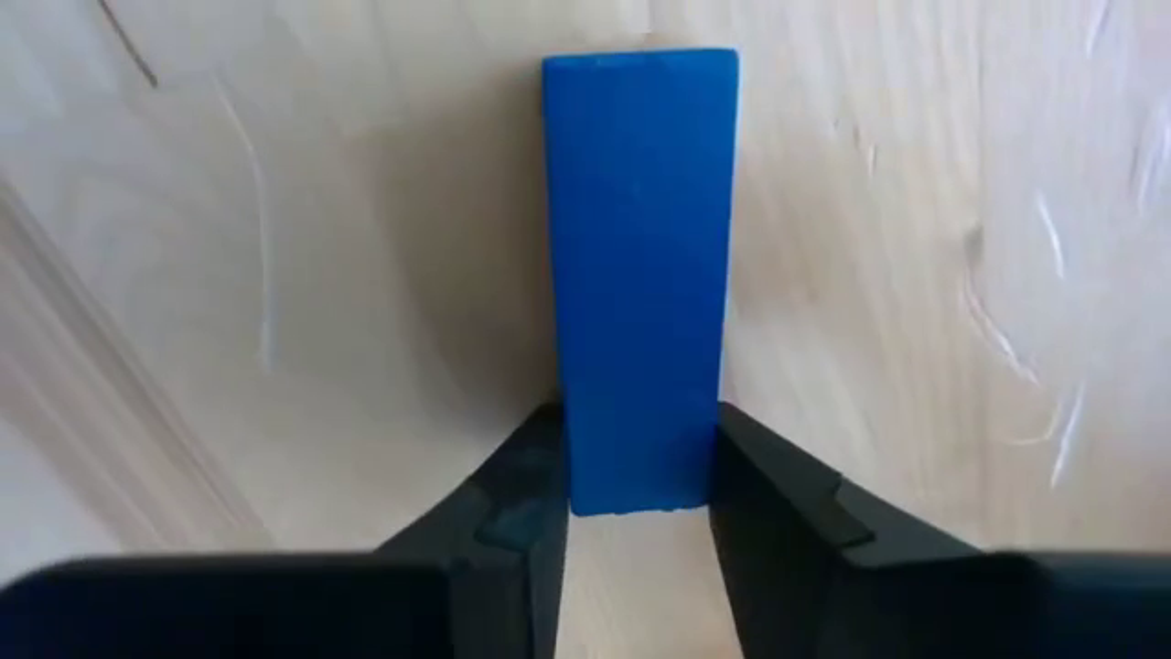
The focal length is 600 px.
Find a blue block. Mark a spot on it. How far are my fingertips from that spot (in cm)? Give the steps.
Where the fingertips would meet: at (641, 428), depth: about 10.9 cm
Blue block: at (637, 275), depth: about 7.8 cm
Forward = object depth - fingertip depth = 7.8 - 10.9 = -3.1 cm
Right of the fingertips: about -0.4 cm
Down from the fingertips: about -2.5 cm
Total distance = sqrt(forward^2 + right^2 + down^2) = sqrt((-3.1)^2 + (-0.4)^2 + (-2.5)^2) = 4.0 cm
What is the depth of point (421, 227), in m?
0.081
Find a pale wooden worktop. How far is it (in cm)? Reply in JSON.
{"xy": [913, 218], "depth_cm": 8.8}
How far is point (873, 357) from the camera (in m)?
0.097
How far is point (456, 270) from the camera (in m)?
0.084
